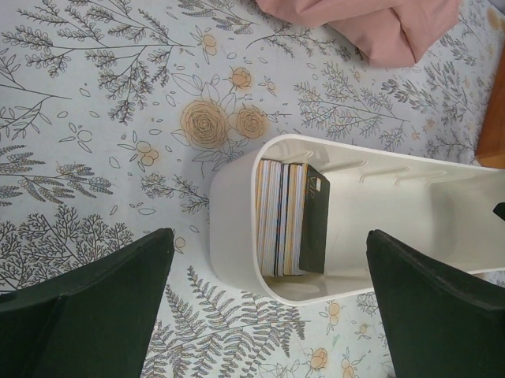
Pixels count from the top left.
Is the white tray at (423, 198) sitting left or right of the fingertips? Right
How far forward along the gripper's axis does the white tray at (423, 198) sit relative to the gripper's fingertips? 6.7 inches
